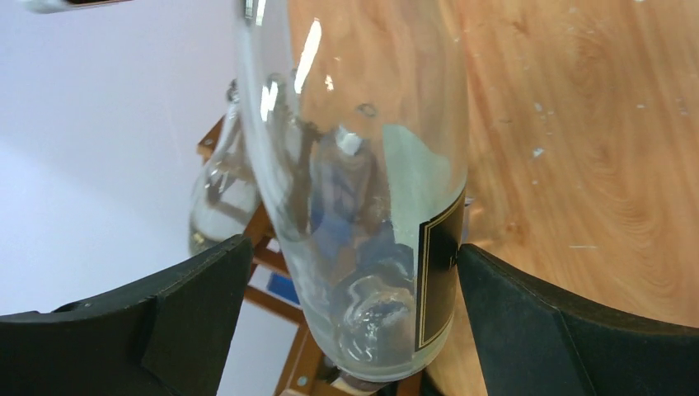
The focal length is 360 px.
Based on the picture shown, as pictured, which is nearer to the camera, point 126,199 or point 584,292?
point 584,292

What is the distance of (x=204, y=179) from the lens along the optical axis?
403 mm

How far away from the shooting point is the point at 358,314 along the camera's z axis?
0.500ft

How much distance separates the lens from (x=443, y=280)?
14.6cm

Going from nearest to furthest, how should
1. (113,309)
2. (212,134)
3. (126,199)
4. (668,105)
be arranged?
(113,309)
(668,105)
(212,134)
(126,199)

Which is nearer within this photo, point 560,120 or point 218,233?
point 560,120

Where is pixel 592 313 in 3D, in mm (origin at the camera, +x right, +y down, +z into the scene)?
(50, 24, 75)

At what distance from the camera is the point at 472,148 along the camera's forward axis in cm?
39.3

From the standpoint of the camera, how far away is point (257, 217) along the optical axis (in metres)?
0.404

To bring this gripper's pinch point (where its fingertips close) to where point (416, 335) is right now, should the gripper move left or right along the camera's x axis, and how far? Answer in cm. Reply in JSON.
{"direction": "right", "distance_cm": 2.7}

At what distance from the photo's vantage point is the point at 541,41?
0.311 meters

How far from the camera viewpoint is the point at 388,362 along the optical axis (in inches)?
6.22

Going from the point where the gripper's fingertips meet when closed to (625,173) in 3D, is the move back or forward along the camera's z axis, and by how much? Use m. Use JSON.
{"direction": "forward", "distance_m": 0.128}

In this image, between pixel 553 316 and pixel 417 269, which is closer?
pixel 553 316

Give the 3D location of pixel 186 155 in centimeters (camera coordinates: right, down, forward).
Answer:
(-31.5, -8.6, 66.0)

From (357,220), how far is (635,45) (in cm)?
26.5

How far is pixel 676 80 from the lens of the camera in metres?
0.242

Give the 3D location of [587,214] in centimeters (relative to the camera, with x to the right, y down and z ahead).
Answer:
(20.1, 1.1, 30.6)

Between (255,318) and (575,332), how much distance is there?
66.5 cm

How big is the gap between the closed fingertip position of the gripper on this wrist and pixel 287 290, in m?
0.358

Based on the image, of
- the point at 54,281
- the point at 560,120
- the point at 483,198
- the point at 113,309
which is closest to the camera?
the point at 113,309

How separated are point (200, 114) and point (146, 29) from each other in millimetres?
186

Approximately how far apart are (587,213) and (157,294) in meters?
0.334

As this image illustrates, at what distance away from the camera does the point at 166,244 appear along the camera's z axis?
61.5 centimetres

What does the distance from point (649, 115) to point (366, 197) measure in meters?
0.251

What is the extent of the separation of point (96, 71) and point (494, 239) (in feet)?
2.294

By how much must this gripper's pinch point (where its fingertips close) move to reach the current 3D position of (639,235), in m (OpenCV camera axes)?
(0.224, 0.008, 0.127)
